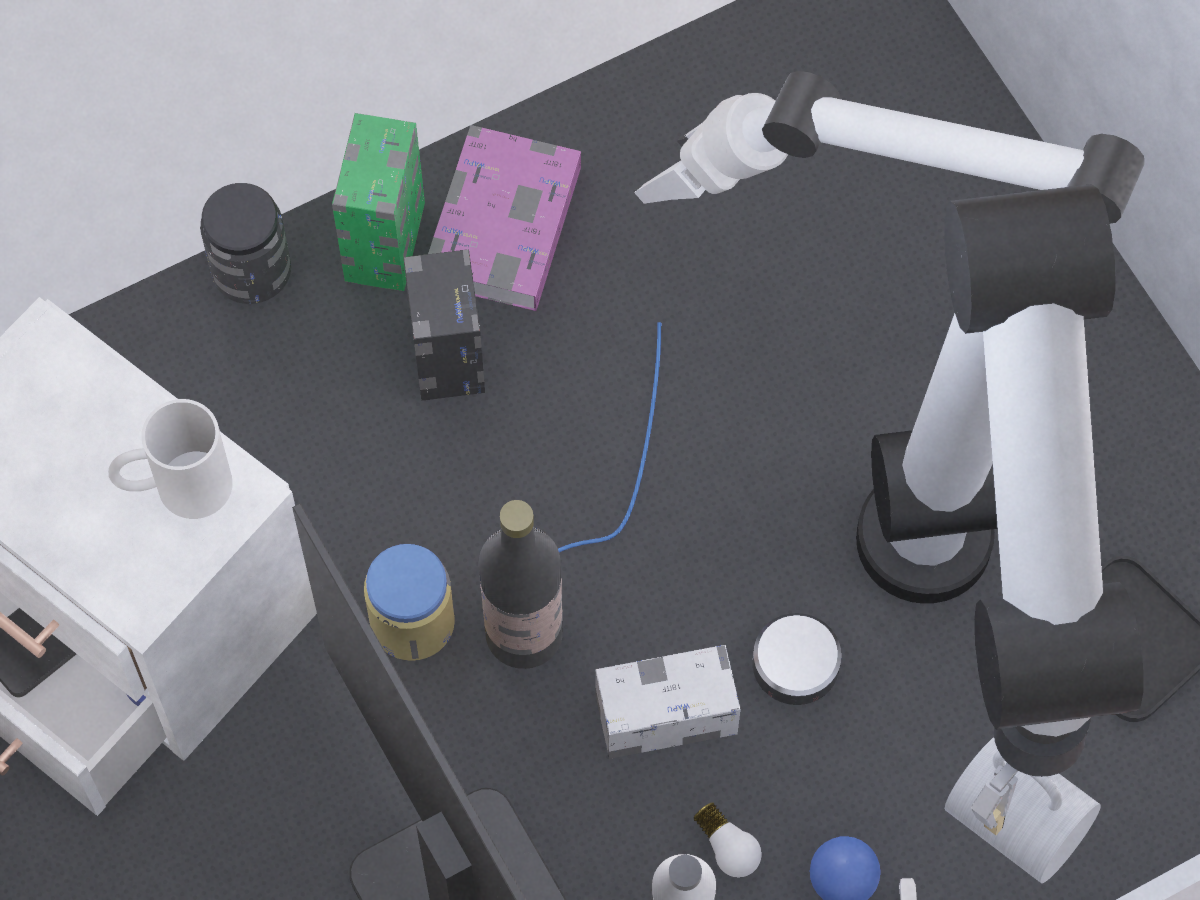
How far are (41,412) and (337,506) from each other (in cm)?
39.0

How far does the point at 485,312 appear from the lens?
10.665ft

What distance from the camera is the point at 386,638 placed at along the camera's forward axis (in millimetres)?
3055

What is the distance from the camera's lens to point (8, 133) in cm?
428.5

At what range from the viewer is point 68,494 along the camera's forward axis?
2.843m

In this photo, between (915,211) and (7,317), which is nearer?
(915,211)

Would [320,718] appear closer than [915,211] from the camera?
Yes

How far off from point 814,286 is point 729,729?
0.495m

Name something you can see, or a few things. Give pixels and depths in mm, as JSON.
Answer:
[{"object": "bottle", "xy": [521, 590], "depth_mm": 2917}, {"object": "jar", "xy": [409, 602], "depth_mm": 3001}]

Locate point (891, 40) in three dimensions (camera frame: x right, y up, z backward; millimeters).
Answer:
(310, 436, -3379)

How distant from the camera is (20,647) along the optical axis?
307.8cm

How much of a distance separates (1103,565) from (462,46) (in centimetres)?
154.2

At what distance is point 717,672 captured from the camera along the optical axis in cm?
301.6

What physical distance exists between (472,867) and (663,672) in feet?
1.159

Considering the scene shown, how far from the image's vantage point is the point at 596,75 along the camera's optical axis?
3.362 m

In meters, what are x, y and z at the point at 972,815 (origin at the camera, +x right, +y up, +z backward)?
(0.323, -0.317, -2.753)

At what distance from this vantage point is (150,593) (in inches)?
110.44

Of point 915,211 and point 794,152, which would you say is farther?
point 915,211
